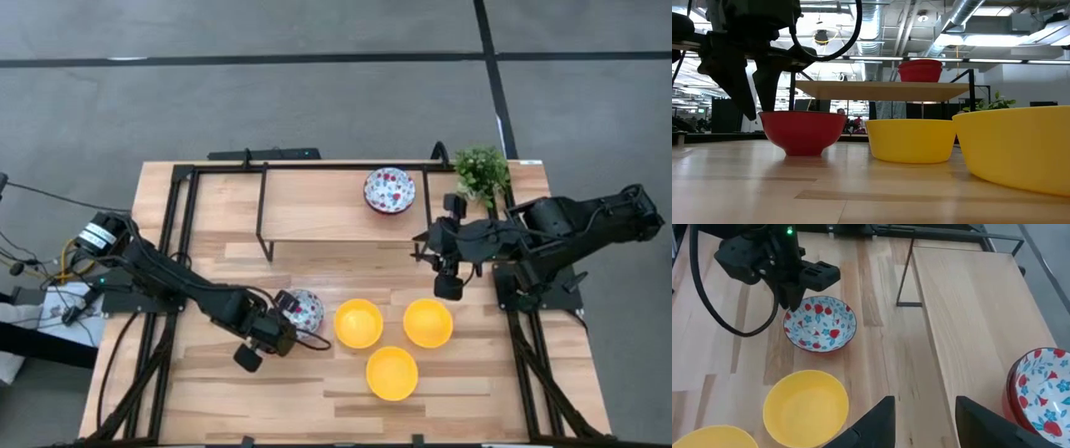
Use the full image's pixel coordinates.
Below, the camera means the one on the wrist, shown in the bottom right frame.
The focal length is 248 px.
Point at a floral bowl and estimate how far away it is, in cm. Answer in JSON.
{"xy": [820, 323], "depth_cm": 46.7}
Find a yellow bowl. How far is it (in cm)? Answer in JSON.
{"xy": [805, 409], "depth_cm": 39.8}
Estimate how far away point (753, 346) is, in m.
0.436
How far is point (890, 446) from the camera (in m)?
0.086
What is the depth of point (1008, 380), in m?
0.256
